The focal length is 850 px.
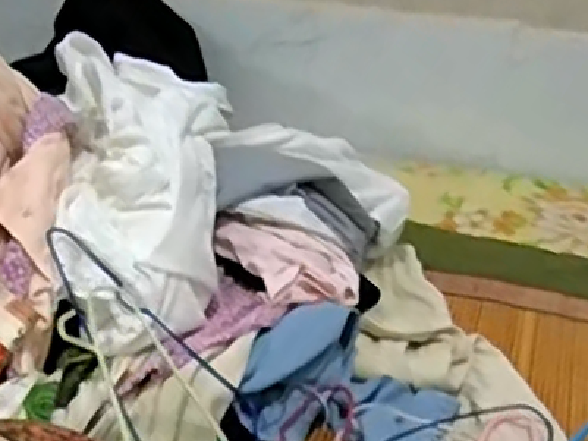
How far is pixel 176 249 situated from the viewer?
0.743 metres

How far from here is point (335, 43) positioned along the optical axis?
1384mm

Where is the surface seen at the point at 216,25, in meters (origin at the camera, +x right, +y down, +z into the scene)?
(-0.131, -0.330, 1.425)

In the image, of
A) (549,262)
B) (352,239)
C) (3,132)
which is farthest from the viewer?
(549,262)

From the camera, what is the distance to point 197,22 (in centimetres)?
143.6

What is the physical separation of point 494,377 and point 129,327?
1.193ft

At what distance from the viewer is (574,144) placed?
1309mm

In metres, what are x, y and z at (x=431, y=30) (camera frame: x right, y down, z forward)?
(0.215, -0.298, 1.325)

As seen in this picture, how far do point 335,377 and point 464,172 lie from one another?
660 mm

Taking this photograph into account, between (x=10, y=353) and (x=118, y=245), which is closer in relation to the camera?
(x=10, y=353)

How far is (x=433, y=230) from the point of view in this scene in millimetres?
1151

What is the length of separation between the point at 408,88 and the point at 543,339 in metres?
0.579

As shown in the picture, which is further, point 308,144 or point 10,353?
point 308,144

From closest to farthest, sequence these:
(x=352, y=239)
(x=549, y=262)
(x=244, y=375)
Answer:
(x=244, y=375)
(x=352, y=239)
(x=549, y=262)

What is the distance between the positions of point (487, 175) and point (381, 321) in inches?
21.11

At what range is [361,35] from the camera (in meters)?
1.364

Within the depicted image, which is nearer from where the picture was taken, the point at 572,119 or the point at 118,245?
the point at 118,245

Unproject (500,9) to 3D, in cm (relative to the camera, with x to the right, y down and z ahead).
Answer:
(31.1, -31.7, 127.5)

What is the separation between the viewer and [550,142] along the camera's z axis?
131.7 cm

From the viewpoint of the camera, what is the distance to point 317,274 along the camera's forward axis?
0.857 metres

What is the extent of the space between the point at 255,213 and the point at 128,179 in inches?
6.45

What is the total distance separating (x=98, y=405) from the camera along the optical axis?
2.190ft

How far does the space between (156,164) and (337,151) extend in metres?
0.282
